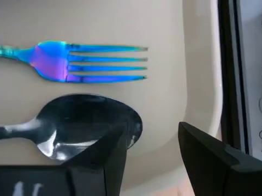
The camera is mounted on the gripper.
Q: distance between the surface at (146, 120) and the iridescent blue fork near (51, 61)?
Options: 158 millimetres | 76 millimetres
76 millimetres
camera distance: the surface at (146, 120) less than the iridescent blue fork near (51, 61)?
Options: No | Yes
No
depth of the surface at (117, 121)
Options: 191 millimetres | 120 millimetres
120 millimetres
